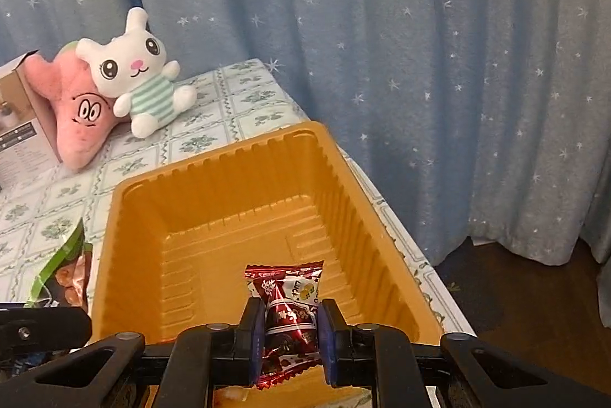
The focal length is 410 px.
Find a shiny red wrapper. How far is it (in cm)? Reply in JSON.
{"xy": [290, 290], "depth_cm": 14.5}
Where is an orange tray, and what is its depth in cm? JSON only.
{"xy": [274, 198], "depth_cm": 41.3}
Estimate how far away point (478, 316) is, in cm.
106.4
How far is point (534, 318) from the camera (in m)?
1.011
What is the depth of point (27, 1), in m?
0.682
